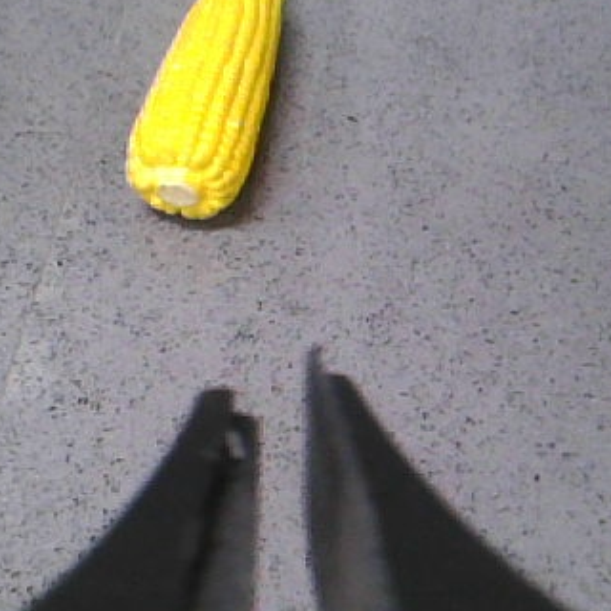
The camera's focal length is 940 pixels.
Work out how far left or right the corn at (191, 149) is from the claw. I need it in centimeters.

left by 3.1 cm

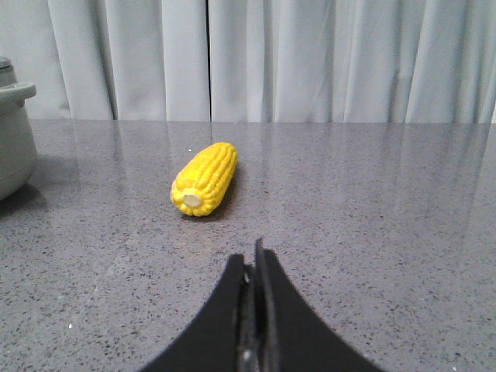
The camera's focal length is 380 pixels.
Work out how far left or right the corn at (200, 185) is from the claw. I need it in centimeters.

left by 4.7 cm

